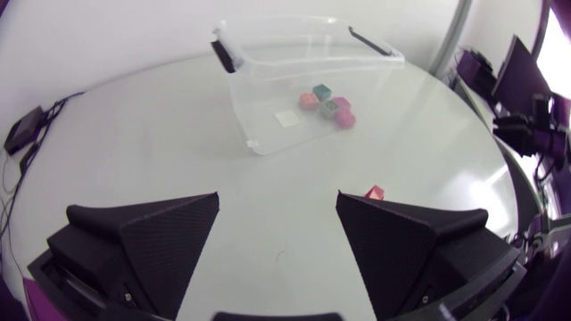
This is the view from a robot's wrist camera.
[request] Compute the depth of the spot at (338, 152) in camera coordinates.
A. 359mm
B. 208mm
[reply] A.
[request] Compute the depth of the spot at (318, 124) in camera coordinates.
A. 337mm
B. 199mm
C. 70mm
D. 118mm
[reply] A.
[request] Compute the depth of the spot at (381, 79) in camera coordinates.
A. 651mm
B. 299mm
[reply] B.
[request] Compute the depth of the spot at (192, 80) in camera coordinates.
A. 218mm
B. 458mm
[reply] B.
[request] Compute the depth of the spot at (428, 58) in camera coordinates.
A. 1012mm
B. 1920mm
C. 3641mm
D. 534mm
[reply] A.
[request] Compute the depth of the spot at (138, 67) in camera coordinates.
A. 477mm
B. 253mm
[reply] A.
